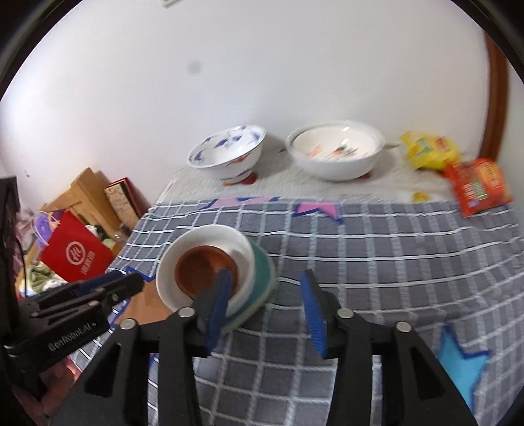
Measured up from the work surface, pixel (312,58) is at 222 mm.
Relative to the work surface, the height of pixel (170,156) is 34 mm.
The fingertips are 123 mm off the work surface.
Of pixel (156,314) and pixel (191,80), pixel (191,80) is higher.
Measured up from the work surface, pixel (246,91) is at 164 mm.
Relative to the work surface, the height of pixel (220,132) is 77 mm.
